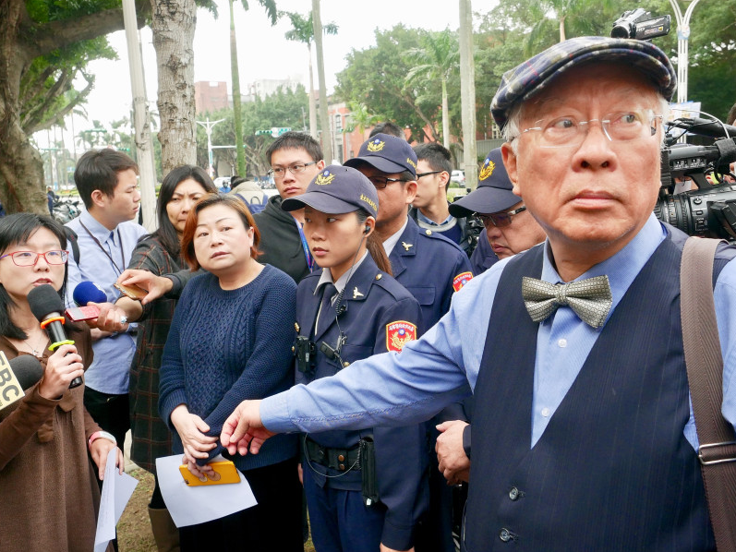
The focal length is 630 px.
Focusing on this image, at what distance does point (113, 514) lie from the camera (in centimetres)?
254

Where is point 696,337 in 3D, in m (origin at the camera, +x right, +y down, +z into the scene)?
(0.59, 0.11, 1.10)

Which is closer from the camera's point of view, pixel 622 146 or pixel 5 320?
pixel 622 146

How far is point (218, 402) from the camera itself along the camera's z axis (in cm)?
277

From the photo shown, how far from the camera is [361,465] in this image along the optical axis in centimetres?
231

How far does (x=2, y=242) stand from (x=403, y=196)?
76.7 inches

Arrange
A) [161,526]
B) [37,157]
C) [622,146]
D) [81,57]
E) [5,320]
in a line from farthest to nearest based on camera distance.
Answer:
1. [81,57]
2. [37,157]
3. [161,526]
4. [5,320]
5. [622,146]

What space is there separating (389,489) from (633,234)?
1.37 meters

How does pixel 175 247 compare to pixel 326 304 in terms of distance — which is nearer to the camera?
pixel 326 304

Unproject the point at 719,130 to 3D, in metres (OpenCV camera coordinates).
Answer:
(1.19, -0.49, 2.08)

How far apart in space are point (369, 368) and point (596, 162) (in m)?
0.80

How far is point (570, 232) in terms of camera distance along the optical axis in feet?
4.13

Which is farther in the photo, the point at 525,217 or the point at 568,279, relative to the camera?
the point at 525,217

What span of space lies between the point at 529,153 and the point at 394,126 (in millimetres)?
4603

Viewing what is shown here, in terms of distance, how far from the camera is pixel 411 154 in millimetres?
3736

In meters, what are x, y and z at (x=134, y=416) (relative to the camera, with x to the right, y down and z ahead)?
(-1.25, 0.75, 3.39)

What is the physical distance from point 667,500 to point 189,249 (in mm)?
2479

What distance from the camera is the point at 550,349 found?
4.30ft

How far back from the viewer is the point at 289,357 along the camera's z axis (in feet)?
9.25

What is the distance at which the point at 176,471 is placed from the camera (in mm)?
2673

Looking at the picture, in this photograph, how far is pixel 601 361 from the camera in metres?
1.20

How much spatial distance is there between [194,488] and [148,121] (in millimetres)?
6601

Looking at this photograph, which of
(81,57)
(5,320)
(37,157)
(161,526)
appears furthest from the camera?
(81,57)
